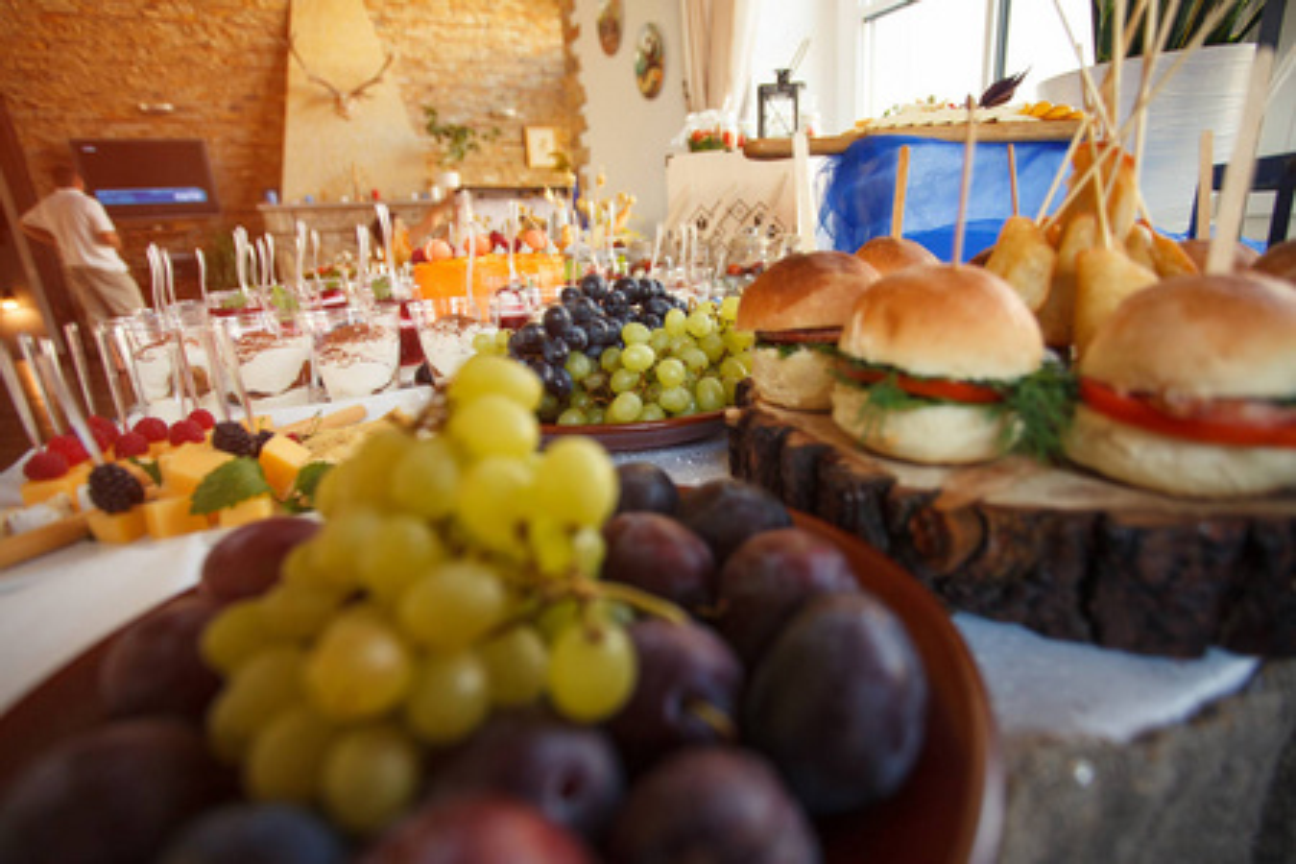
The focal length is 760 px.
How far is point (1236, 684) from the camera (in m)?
0.235
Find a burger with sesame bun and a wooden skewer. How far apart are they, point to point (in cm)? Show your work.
Burger with sesame bun: at (946, 370), depth ≈ 28.2 cm
Wooden skewer: at (1239, 165), depth ≈ 27.8 cm
Gap across the image ≈ 13.0 cm
Depth gap = 28.2 - 27.8 = 0.4 cm
Total distance = √(gap across the image² + depth gap²) = √(13.0² + 0.4²) = 13.0 cm
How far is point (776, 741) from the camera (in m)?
0.166
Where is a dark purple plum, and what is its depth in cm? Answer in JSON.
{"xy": [839, 704], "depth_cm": 16.3}
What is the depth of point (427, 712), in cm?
15.6
